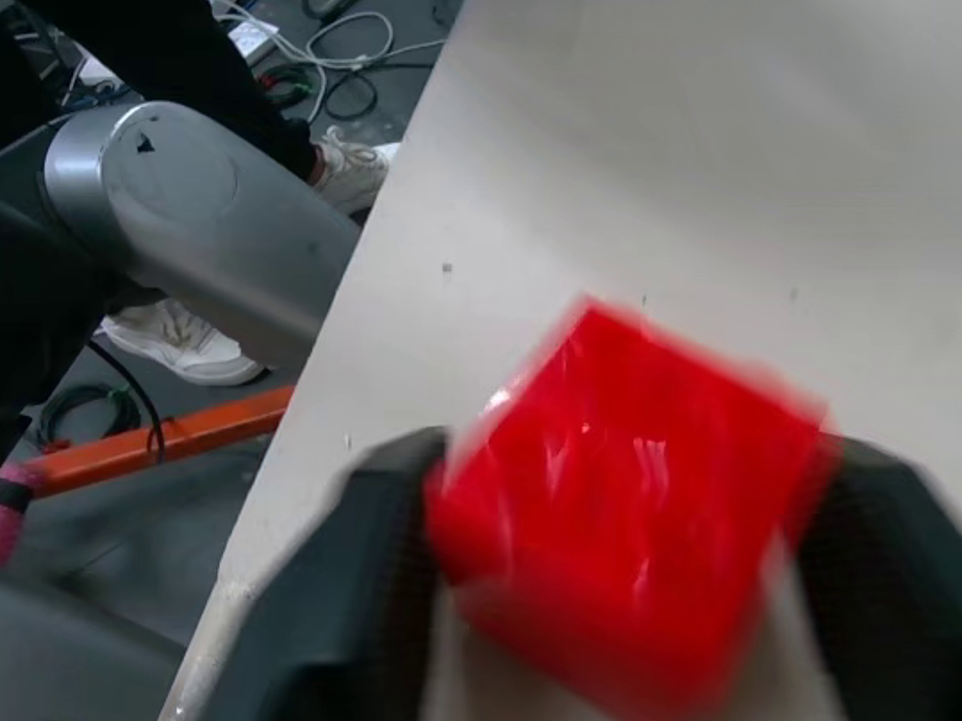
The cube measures 3.3 cm across.
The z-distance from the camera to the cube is 7.3 cm.
